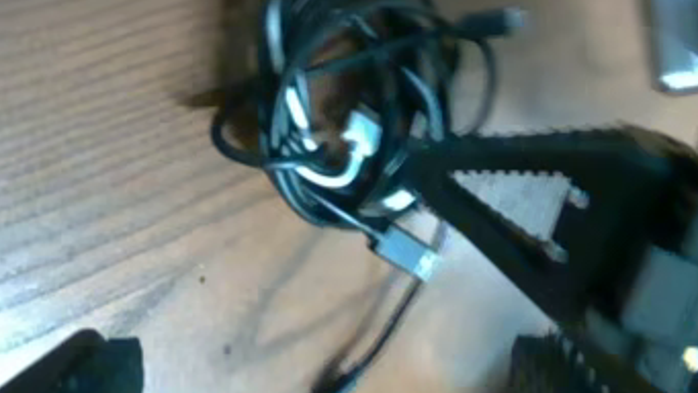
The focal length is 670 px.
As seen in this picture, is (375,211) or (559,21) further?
(559,21)

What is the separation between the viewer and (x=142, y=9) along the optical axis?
0.218m

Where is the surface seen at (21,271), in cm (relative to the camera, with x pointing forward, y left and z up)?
(20.5, 10.1, -2.3)

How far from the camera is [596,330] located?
207 mm

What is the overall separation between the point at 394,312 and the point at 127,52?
191mm

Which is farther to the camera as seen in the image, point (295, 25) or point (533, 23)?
point (533, 23)

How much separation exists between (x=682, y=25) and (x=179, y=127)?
0.170 metres

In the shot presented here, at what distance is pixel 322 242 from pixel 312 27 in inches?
3.89

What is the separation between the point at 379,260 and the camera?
33.0 centimetres

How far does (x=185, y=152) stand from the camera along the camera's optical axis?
0.239 meters

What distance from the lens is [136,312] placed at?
0.236 metres

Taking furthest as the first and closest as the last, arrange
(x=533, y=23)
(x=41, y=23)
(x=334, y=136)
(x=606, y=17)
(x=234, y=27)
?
1. (x=606, y=17)
2. (x=533, y=23)
3. (x=334, y=136)
4. (x=234, y=27)
5. (x=41, y=23)

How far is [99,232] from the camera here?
0.221 m

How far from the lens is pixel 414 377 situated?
1.198 feet

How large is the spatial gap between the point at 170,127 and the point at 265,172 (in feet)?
0.143

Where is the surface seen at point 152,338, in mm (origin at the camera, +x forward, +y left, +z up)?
(243, 71, -51)

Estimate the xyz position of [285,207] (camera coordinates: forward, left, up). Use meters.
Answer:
(0.279, 0.027, -0.004)

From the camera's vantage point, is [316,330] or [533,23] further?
[533,23]

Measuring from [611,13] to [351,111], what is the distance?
286 mm

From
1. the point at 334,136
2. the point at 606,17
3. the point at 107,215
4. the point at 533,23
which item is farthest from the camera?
the point at 606,17

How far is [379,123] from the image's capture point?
11.39 inches

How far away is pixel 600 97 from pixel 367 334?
270 mm

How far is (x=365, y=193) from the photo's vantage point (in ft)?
0.933
